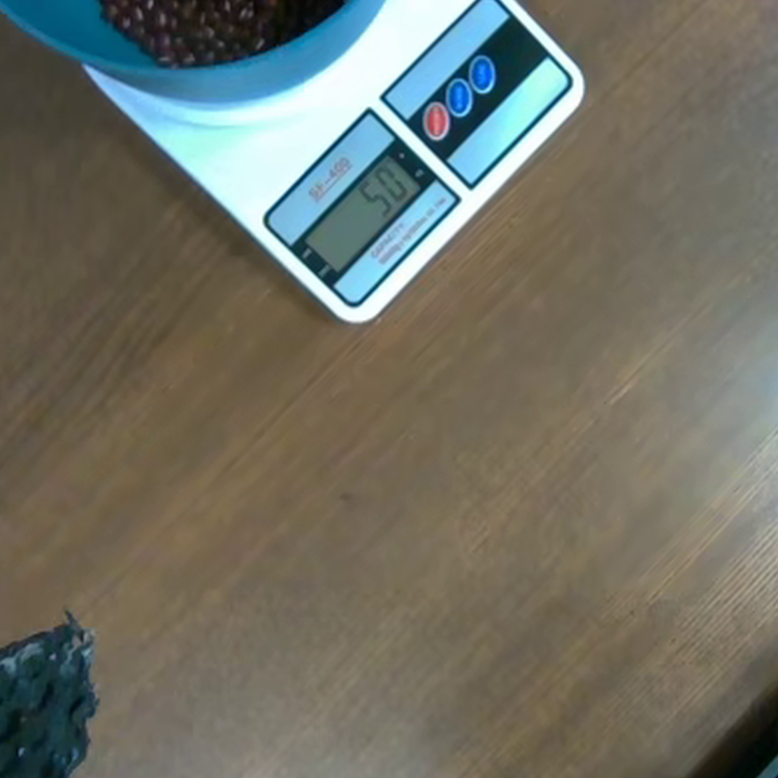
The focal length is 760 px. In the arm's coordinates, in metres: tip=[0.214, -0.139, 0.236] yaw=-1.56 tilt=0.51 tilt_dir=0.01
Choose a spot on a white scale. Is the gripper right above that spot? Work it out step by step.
White scale: pixel (356, 179)
Where the gripper would land: (451, 518)
Offset right in the picture ≈ -0.042 m
Offset up in the picture ≈ 0.146 m
Picture right, in the arm's axes = (cos(yaw), sin(yaw)) = (cos(-1.56), sin(-1.56)) = (0.011, -1.000)
Picture up, in the arm's axes = (-sin(yaw), cos(yaw)) = (1.000, 0.011)
Move = offset right × picture right + offset up × picture up = -0.042 × (0.011, -1.000) + 0.146 × (1.000, 0.011) = (0.146, 0.044) m
New position = tip + move = (0.214, -0.139) + (0.146, 0.044) = (0.360, -0.095) m
Length of the move = √(0.146² + 0.044²) = 0.152 m
Lined up (within 0.02 m)? 0.152 ≥ 0.02, so no
